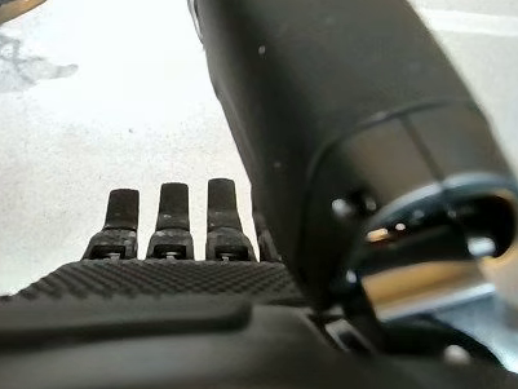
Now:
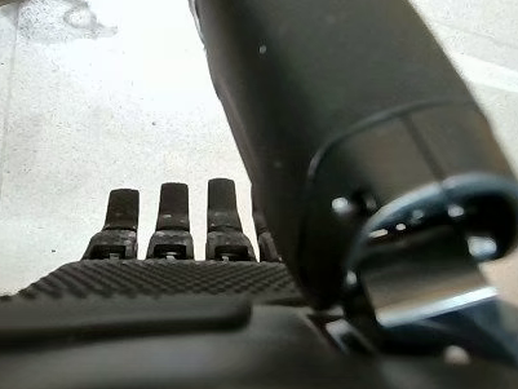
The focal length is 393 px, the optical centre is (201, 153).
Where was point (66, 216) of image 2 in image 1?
[61, 243]
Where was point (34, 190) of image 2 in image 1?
[22, 224]
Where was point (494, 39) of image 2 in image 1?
out of view
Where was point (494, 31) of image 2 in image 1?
out of view
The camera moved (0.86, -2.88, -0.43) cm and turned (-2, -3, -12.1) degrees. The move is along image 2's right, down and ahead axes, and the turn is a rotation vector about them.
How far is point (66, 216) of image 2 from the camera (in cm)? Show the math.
Same point in image 1: (61, 243)
Lens distortion: small
With the camera's turn undone = (61, 243) rotated by (2, 3, 12.1) degrees = (71, 199)
Shift in y = 199 − 216 = -17 px
Pixels from centre = 199 − 153 = 46 px
Depth = (focal length × move down − pixels from centre × move ahead) / shift = (393 × (-2.88) − 46 × (-0.43)) / (-17) = (-1131.84 − (-19.78)) / (-17) = -1112.06 / (-17) = 65.4 cm
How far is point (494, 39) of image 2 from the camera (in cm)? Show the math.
Same point in image 1: out of view, so can't triangulate
Estimated depth ≈ 64.9 cm
